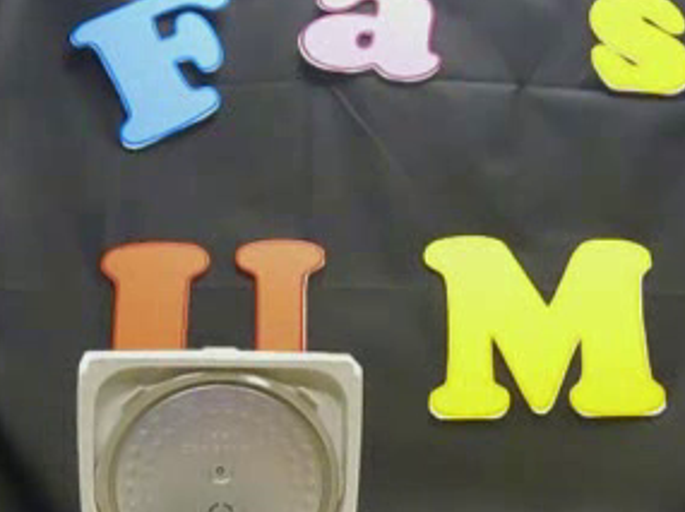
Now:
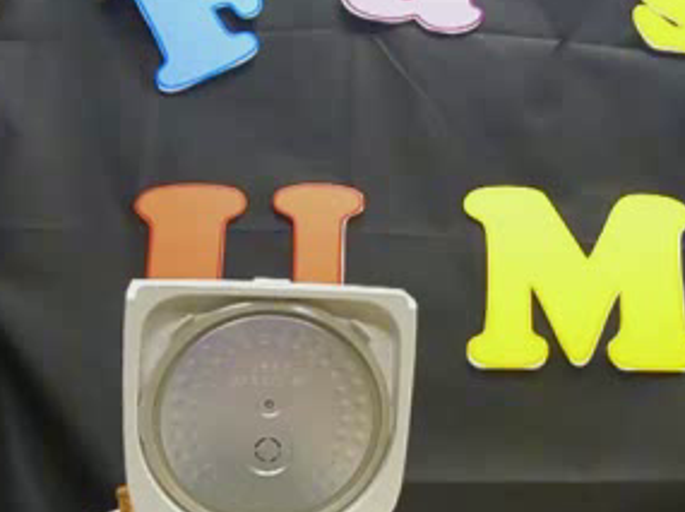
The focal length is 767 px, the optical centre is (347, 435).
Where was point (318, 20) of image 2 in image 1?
[278, 72]
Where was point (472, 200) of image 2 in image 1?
[432, 251]
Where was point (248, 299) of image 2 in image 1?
[198, 369]
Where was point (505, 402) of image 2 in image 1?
[469, 452]
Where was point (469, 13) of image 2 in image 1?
[428, 60]
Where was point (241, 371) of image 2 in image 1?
[192, 439]
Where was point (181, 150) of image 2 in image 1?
[145, 207]
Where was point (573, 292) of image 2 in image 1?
[533, 340]
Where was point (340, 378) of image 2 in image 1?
[289, 444]
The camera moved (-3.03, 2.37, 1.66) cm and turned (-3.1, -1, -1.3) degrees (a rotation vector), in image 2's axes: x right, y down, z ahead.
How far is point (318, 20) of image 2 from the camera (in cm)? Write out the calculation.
Same point in image 1: (278, 72)
Lens distortion: too large to triangulate
Depth ~ 103.4 cm
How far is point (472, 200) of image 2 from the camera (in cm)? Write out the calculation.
Same point in image 1: (432, 251)
Lens distortion: too large to triangulate
Depth ~ 102.1 cm
